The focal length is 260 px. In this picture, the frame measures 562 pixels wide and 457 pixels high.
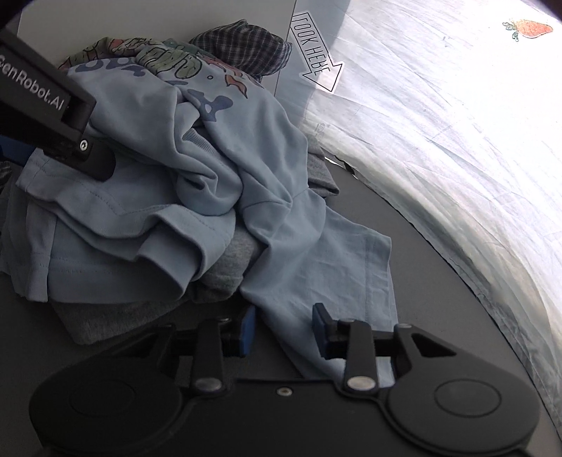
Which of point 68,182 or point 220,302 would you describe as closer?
point 68,182

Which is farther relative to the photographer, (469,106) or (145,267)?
(469,106)

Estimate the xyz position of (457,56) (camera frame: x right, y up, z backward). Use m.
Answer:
(0.218, 0.240, -0.215)

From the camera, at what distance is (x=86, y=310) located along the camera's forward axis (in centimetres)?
11.0

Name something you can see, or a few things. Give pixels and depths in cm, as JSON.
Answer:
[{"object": "dark table", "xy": [422, 246], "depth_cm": 28.9}, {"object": "grey knitted cloth", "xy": [224, 271], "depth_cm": 13.4}]

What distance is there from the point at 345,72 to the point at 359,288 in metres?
0.317

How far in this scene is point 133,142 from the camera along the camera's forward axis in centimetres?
12.5

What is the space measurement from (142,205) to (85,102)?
0.223 ft

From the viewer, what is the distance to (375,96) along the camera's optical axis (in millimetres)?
319

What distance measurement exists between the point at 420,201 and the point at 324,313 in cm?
27.7

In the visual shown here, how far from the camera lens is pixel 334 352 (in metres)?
0.097

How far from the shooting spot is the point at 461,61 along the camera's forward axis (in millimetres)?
214

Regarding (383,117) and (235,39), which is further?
(383,117)

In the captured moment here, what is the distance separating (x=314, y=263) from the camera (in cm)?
21.6

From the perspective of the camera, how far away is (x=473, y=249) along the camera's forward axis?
0.890ft

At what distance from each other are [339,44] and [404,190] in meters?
0.244

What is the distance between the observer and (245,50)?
23.5 cm

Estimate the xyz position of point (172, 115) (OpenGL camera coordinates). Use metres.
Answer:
(-0.068, 0.077, -0.133)
